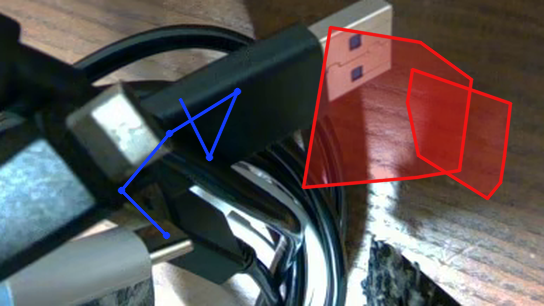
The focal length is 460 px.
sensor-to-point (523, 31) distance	3 inches
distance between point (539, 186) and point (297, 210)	2 inches
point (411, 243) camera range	4 inches
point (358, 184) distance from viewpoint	4 inches
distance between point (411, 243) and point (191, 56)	3 inches
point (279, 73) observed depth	3 inches
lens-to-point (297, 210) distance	4 inches
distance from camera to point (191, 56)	4 inches
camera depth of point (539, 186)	4 inches
